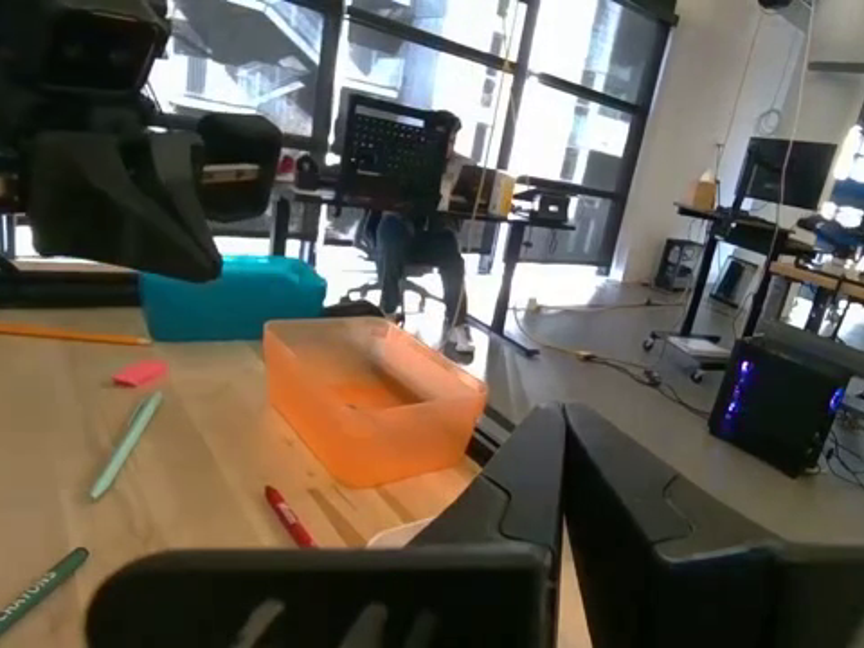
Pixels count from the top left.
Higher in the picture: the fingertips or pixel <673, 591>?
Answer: the fingertips
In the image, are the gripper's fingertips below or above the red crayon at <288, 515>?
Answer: above
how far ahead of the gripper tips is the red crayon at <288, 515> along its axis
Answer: 0.212 metres
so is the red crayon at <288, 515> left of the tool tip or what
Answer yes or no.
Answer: yes
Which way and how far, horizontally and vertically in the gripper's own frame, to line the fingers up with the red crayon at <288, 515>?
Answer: left by 0.156 metres, down by 0.192 metres
